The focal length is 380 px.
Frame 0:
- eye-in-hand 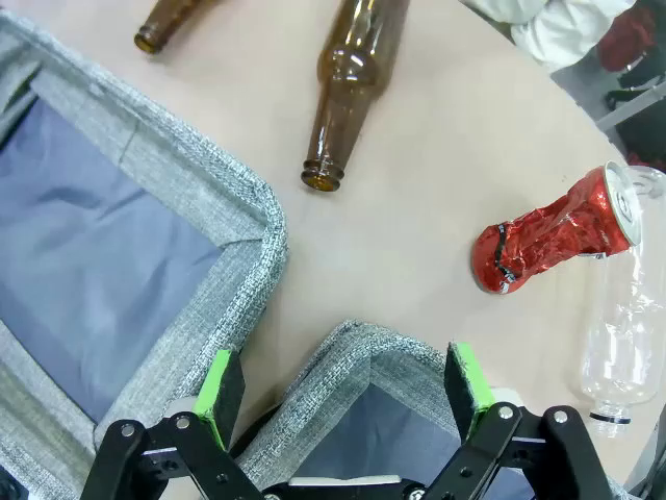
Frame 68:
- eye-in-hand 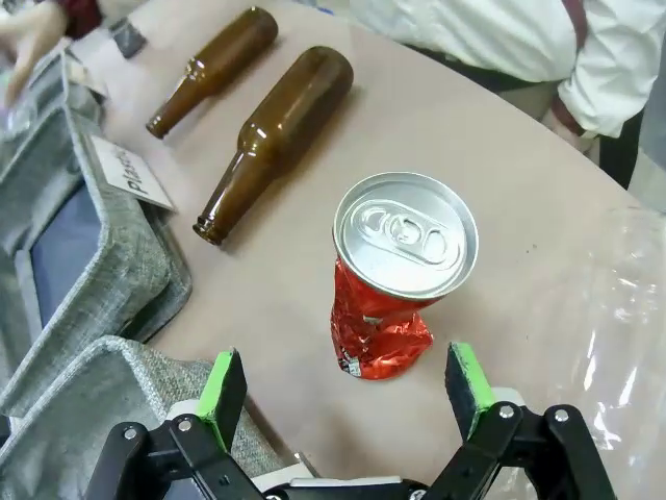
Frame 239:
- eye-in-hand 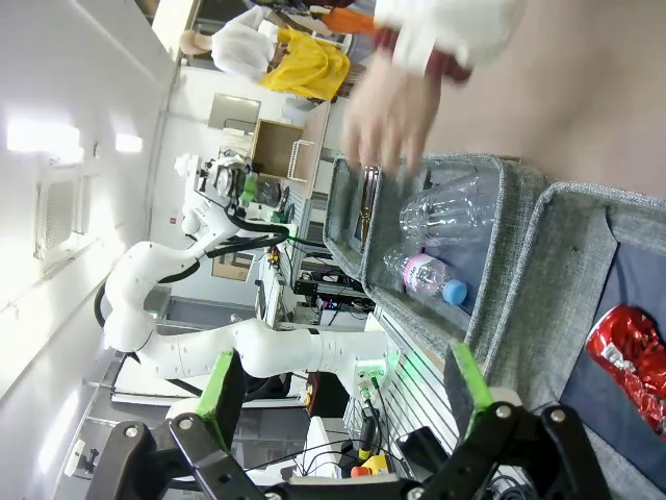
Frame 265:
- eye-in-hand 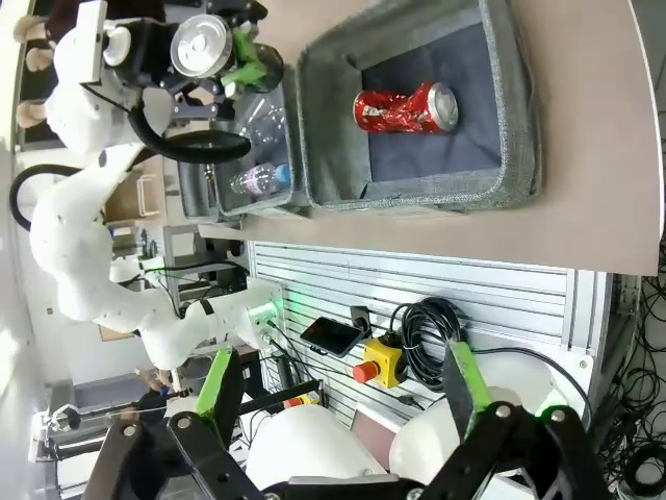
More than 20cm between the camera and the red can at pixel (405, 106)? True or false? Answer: True.
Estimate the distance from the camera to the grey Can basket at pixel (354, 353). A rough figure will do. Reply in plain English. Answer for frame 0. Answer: Along the camera's viewing axis, the grey Can basket at pixel (354, 353) is 16cm out.
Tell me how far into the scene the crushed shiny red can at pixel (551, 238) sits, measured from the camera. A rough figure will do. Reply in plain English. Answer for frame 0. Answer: The distance from the camera to the crushed shiny red can at pixel (551, 238) is 20cm.
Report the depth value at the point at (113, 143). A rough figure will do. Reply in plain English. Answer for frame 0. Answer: The point at (113, 143) has a depth from the camera of 23cm.
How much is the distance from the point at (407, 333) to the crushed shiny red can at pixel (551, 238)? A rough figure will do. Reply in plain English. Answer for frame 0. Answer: distance from the point at (407, 333) to the crushed shiny red can at pixel (551, 238) is roughly 12cm
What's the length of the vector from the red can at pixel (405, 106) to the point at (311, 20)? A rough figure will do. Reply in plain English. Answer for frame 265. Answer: Between the red can at pixel (405, 106) and the point at (311, 20), the distance is 32cm.
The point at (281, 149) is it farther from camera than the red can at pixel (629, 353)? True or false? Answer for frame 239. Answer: True.
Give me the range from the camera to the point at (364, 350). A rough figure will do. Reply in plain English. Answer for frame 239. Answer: Looking through the camera, the point at (364, 350) is about 96cm away.
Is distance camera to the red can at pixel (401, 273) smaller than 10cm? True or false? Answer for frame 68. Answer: False.
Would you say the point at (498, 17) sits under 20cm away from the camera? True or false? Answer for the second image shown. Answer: False.
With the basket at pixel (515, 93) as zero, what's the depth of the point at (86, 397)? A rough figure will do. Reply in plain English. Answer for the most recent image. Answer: The additional distance from the camera to the point at (86, 397), beyond the basket at pixel (515, 93), is 402cm.
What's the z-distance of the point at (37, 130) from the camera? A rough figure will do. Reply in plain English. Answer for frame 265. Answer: The depth of the point at (37, 130) is 397cm.
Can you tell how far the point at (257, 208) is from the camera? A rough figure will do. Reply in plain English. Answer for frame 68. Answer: From the lens, the point at (257, 208) is about 30cm away.
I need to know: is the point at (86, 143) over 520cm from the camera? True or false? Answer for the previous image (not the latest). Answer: False.
